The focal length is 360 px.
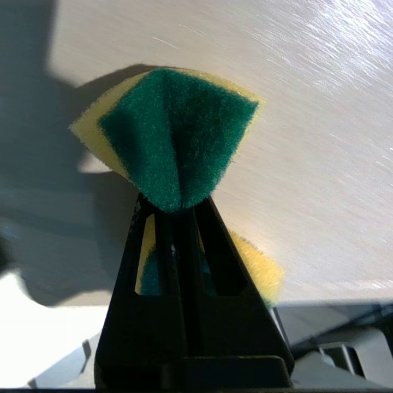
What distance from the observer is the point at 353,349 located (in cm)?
45.9

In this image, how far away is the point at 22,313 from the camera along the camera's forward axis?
282 millimetres

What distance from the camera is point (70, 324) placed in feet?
1.002

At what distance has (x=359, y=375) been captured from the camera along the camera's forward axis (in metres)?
0.455

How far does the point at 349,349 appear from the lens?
0.459 meters

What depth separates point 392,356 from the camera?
1.622 ft

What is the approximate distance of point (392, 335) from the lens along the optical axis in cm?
50.0
